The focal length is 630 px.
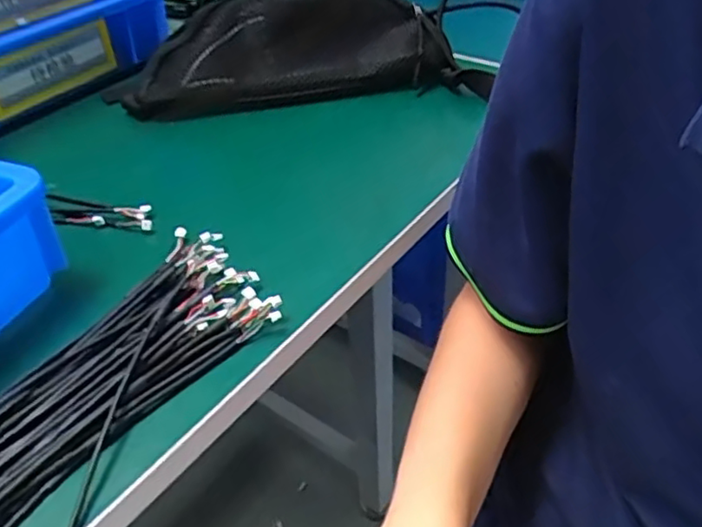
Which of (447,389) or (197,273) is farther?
(197,273)

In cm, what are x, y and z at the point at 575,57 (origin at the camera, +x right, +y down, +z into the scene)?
(8.8, -8.0, 24.5)

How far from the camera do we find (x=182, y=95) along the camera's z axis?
557mm

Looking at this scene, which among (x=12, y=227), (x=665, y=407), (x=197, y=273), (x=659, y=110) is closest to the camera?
(x=659, y=110)

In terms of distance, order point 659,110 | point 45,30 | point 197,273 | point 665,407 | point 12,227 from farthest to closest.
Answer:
1. point 45,30
2. point 197,273
3. point 12,227
4. point 665,407
5. point 659,110

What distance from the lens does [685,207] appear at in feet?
0.80

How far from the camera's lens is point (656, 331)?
27.9 cm

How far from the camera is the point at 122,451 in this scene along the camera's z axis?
30.3 centimetres

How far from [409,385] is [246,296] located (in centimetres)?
71.8

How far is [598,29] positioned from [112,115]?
0.46 metres

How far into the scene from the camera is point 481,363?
0.35 metres

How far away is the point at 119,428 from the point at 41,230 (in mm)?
133

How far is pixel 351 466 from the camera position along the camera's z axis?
104.8 cm

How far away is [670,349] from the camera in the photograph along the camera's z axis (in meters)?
0.28

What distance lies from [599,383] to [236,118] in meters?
0.38

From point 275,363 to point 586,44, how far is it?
8.70 inches

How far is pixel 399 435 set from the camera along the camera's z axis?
103.5cm

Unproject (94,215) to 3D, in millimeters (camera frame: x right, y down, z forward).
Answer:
(-182, -34, 451)

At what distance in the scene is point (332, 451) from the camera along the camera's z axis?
40.81 inches

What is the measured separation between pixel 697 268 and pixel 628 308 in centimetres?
3.9

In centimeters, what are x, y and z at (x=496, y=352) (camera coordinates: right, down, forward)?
(8.3, 5.1, 36.0)

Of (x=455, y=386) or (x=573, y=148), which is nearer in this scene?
(x=573, y=148)

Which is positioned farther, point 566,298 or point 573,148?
point 566,298
